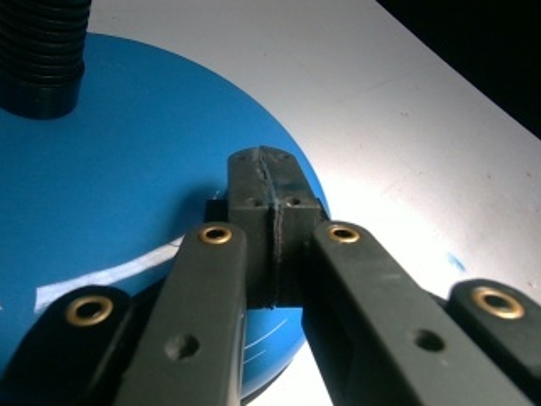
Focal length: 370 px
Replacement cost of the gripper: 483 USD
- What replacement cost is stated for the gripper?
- The stated replacement cost of the gripper is 483 USD.
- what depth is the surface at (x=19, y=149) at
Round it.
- 0.09 metres
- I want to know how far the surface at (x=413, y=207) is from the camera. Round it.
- 0.22 metres
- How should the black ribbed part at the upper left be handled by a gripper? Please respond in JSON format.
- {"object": "black ribbed part", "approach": "open the jaws and align them on opposite sides of the part", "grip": "close gently and firmly enough to prevent slipping", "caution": "avoid twisting or bending it forcefully"}
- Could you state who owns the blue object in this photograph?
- The owner of the blue object cannot be determined from this photograph.
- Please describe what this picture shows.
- The picture shows a dark robotic gripper with its jaws closed, positioned above a rounded blue object with a white mark and a black ribbed part, on a pale surface.
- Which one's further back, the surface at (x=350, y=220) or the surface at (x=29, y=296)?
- The surface at (x=350, y=220)
